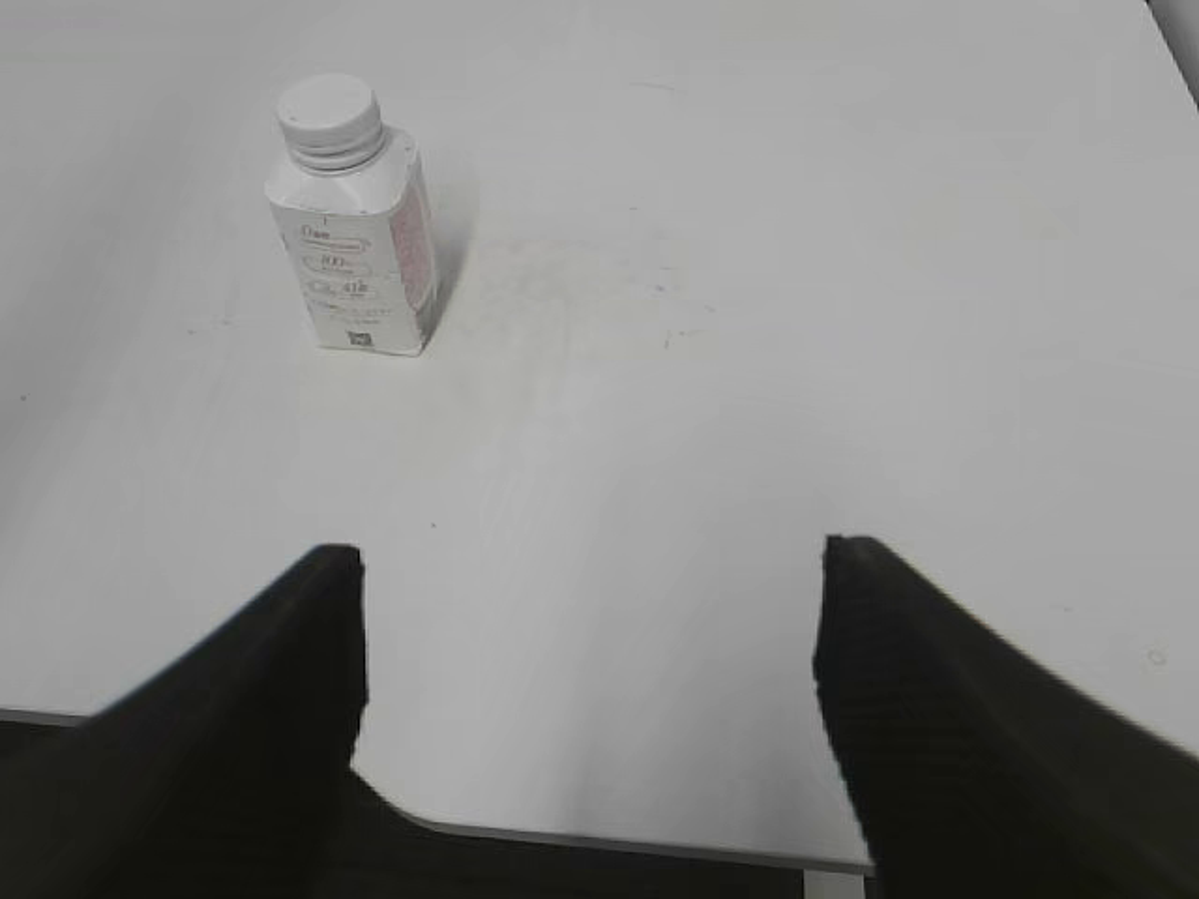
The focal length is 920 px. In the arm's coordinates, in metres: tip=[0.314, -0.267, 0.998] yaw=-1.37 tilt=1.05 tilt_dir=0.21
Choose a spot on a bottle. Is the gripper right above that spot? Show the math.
Bottle: pixel (356, 253)
Spot straight below the gripper: (592, 897)
Offset right in the image ≈ -0.098 m
Offset up in the image ≈ 0.236 m
Image right, in the arm's axes = (cos(yaw), sin(yaw)) = (cos(-1.37), sin(-1.37)) = (0.199, -0.980)
Image up, in the arm's axes = (-sin(yaw), cos(yaw)) = (0.980, 0.199)
Move = offset right × image right + offset up × image up = -0.098 × (0.199, -0.980) + 0.236 × (0.980, 0.199) = (0.212, 0.143) m
New position = tip + move = (0.314, -0.267) + (0.212, 0.143) = (0.526, -0.124) m
Length of the move = √(0.212² + 0.143²) = 0.256 m
Lined up (within 0.02 m)? 0.256 ≥ 0.02, so no
